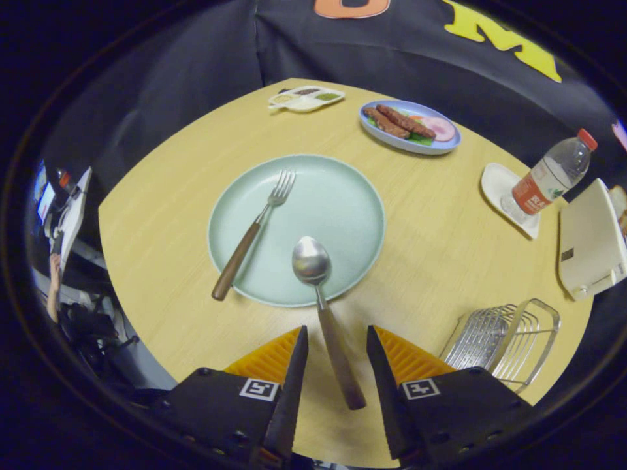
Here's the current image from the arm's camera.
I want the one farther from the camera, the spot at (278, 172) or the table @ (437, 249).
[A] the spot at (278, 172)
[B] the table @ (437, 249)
A
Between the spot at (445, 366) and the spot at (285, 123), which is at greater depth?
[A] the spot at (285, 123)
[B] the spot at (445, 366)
A
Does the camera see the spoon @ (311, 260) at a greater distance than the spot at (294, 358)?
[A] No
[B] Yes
B
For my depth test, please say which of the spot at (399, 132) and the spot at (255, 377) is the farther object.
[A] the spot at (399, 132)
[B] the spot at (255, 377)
A
